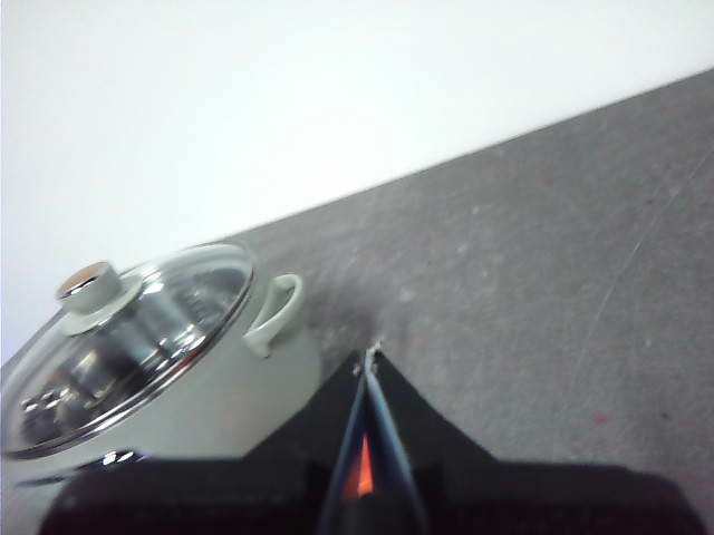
The pot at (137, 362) — left of the gripper or not? (Y/N) Answer: Y
How much left-right adjustment before the fingers are lined up with the lid? Answer: Left: 19.9 cm
Find the depth of the pot. Answer: 43.7 cm
